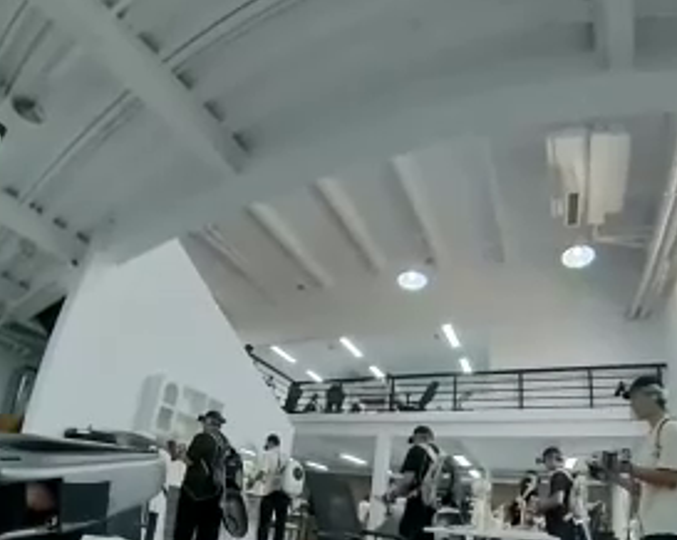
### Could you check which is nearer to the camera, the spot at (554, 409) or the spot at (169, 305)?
the spot at (169, 305)

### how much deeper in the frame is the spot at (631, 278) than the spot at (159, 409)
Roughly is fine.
about 2.2 m

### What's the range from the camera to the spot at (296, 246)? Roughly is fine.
about 7.4 m

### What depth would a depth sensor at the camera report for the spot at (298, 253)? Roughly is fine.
about 7.5 m

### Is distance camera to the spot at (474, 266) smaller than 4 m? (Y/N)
N

